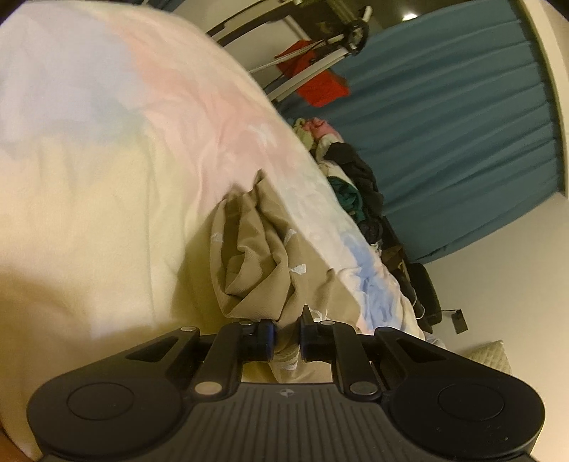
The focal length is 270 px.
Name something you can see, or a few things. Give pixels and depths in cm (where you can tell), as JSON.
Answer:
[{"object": "pastel duvet", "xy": [107, 177], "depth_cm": 14.5}, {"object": "teal curtain", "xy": [462, 124], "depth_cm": 135.9}, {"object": "tan garment", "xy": [256, 255]}]

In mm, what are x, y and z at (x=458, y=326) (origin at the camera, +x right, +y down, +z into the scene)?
(1204, 570, 1524)

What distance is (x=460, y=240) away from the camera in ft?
6.134

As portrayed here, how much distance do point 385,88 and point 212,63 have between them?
1376mm

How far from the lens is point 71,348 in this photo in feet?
0.289

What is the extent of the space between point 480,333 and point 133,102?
1996 mm

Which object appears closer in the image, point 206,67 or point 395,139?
point 206,67

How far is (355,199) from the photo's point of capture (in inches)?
52.39

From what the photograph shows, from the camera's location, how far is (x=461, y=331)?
1.477 meters

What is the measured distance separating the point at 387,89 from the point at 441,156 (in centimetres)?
59.6

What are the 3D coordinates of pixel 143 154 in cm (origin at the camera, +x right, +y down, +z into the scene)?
(-11.6, -7.3, 18.2)

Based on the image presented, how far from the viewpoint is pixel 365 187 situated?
52.17 inches

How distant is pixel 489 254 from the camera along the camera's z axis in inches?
66.05

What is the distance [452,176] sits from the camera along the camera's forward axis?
1.586 metres

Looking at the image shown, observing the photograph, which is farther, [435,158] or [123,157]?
[435,158]

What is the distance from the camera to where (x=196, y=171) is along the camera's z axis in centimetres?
24.2

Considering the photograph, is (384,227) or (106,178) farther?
(384,227)

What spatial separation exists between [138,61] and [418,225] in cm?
204.3
